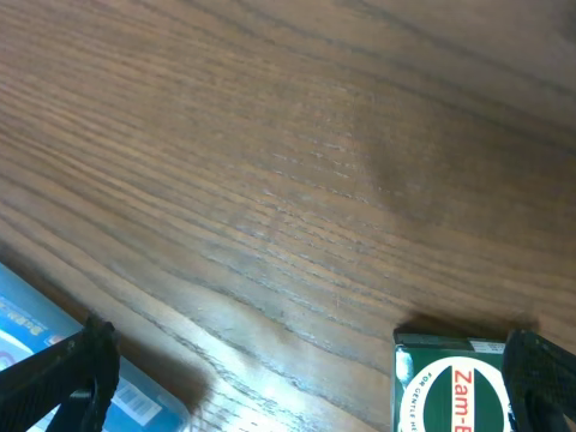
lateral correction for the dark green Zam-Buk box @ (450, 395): Right
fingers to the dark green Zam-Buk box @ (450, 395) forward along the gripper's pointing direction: 2.3 in
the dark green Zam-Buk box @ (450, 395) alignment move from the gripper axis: 2.6 in to the right, 3.2 in down
